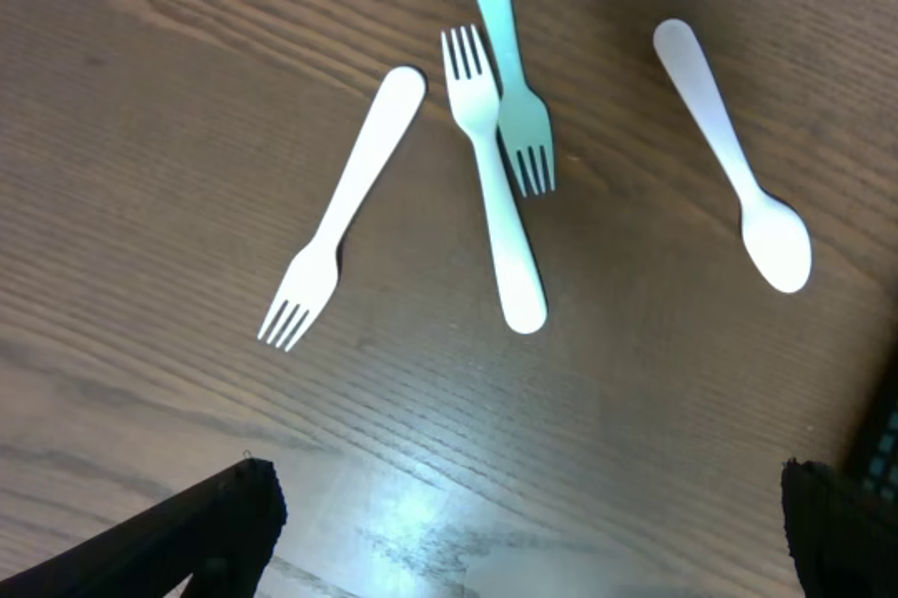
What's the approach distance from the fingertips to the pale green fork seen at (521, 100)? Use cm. 22.9
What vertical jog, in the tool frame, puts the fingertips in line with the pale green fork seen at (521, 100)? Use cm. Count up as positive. 4.2
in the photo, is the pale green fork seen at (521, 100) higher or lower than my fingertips higher
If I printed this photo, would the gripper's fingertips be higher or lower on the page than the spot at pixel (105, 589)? higher
